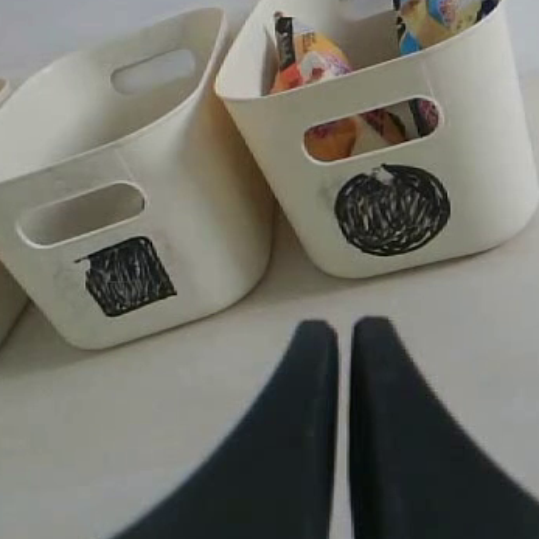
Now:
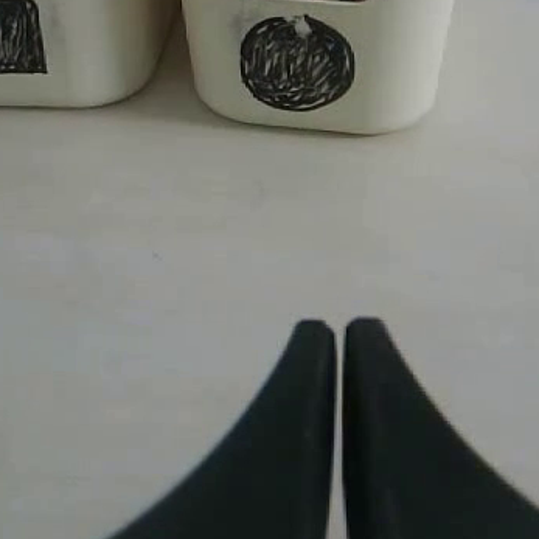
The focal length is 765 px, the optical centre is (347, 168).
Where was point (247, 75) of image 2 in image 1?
[350, 235]
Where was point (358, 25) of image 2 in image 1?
[434, 156]
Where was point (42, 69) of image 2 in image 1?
[171, 291]
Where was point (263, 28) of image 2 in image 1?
[349, 189]
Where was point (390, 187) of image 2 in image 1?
[523, 299]
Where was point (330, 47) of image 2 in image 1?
[416, 184]
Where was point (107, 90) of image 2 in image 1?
[233, 289]
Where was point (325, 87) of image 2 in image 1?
[426, 221]
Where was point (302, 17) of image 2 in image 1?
[380, 168]
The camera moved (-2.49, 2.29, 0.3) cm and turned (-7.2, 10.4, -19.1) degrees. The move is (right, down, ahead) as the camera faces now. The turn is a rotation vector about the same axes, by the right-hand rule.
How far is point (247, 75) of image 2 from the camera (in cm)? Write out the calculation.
Match in image 1: (350, 235)
Lens distortion: small
Corrected for the turn = (350, 235) rotated by (7.2, -10.4, 19.1) degrees = (206, 115)
Shift in x = 206 - 247 = -41 px
Pixels from centre = 206 - 347 = -141 px
Depth = (focal length · move right - pixels from centre · move ahead) / shift = (765 · (-2.49) - (-141) · 0.3) / (-41) = (-1904.85 - (-42.3)) / (-41) = -1862.55 / (-41) = 45.4 cm
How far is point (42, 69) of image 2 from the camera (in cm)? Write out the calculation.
Match in image 1: (171, 291)
Lens distortion: small
Corrected for the turn = (171, 291) rotated by (7.2, -10.4, 19.1) degrees = (4, 108)
Shift in y = 108 - 69 = 39 px
Pixels from centre = 108 - 168 = -60 px
Depth = (focal length · move down - pixels from centre · move ahead) / shift = (765 · 2.29 - (-60) · 0.3) / 39 = (1751.85 - (-18)) / 39 = 1769.85 / 39 = 45.4 cm
